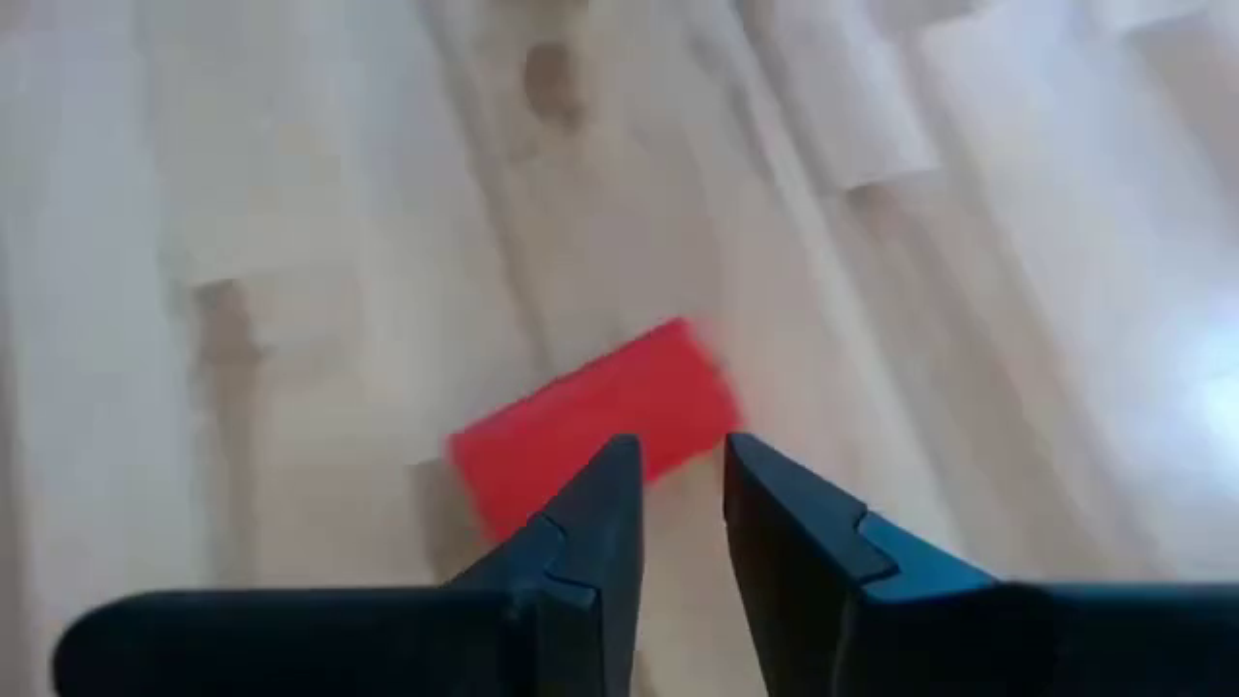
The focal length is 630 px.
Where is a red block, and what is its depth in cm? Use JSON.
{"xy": [651, 393], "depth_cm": 14.1}
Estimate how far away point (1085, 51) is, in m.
0.215
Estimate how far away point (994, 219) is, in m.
0.194
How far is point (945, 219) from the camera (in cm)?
19.2
